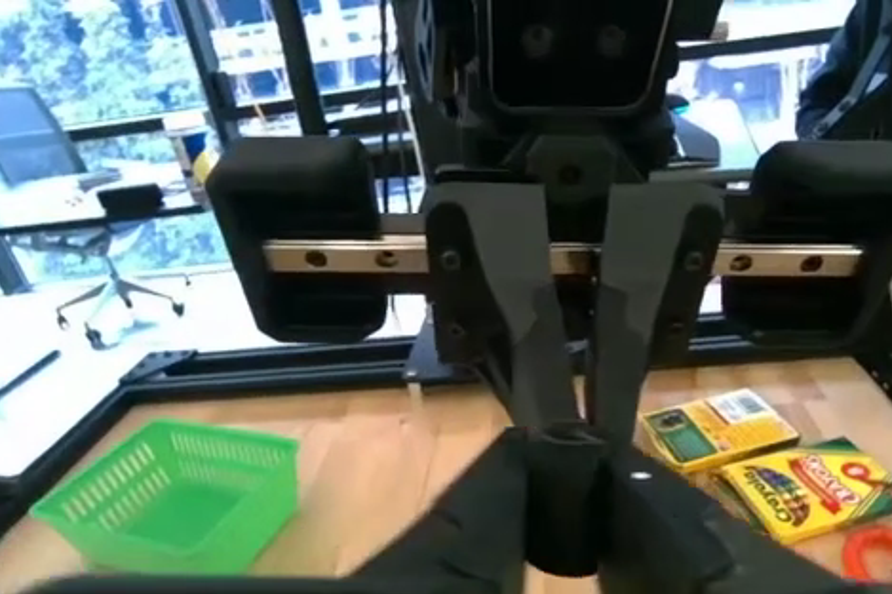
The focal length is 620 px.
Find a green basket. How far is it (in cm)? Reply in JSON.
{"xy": [175, 507], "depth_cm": 48.4}
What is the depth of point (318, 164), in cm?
15.7
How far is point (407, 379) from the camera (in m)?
0.586
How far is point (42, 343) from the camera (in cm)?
294.9
